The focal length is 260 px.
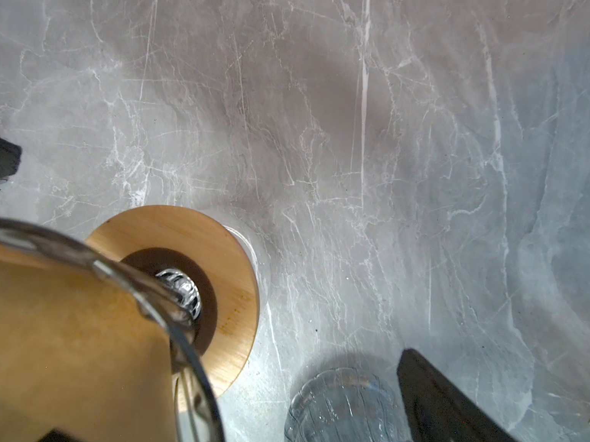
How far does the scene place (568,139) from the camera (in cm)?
25.8

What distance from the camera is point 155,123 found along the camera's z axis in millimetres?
244

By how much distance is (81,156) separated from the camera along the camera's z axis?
0.24m

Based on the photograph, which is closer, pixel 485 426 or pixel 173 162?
pixel 485 426

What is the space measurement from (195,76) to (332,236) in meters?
0.20

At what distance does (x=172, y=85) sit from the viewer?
244 mm

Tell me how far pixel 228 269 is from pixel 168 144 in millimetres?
176

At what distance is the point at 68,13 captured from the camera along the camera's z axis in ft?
0.79

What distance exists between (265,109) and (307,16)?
0.09 metres

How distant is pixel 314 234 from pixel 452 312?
14.9 cm

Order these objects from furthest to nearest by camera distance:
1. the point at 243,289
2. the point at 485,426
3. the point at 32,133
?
the point at 32,133 → the point at 243,289 → the point at 485,426

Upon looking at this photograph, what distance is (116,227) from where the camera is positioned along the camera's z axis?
4.92 inches

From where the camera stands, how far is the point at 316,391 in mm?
231

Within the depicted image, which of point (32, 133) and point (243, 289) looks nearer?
point (243, 289)

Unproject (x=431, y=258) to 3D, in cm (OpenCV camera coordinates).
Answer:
(12.9, 3.3, 25.5)

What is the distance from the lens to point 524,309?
0.26m

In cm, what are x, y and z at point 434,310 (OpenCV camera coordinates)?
(13.2, 8.0, 25.5)

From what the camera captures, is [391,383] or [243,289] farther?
[391,383]

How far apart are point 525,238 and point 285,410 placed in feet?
0.91

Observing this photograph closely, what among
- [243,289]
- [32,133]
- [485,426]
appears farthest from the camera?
[32,133]

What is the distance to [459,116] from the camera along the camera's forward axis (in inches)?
10.01

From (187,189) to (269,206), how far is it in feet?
0.27

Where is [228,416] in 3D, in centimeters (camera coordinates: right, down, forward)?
(-6.5, 17.7, 25.0)
